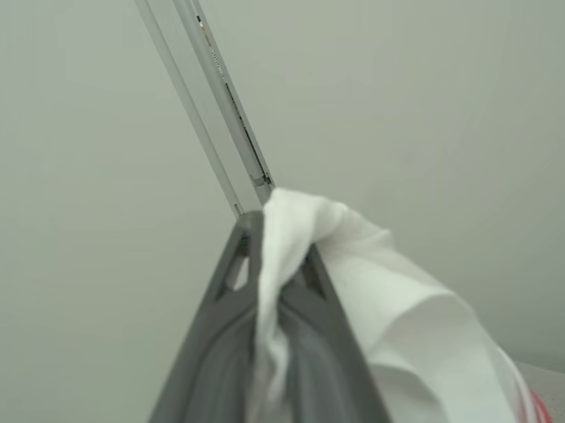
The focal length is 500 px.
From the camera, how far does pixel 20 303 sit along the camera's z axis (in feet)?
2.369

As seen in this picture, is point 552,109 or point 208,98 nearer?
point 552,109

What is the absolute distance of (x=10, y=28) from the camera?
0.692 metres

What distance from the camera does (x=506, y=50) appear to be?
1.605 feet

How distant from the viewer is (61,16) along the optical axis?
73.1 centimetres

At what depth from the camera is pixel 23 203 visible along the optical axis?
0.716m

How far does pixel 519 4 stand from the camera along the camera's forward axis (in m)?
0.459

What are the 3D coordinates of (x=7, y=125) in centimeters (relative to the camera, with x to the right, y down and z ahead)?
(-39.7, -12.4, 69.6)

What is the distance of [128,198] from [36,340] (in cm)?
25.1

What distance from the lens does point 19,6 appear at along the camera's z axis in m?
0.698

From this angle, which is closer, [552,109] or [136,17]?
[552,109]

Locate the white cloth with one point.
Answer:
(404, 349)

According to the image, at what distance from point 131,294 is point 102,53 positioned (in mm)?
388

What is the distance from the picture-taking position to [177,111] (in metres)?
0.834

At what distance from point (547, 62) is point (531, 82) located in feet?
0.079

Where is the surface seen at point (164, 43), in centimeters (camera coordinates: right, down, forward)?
(-19.7, -28.2, 81.6)

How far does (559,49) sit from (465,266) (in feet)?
0.932
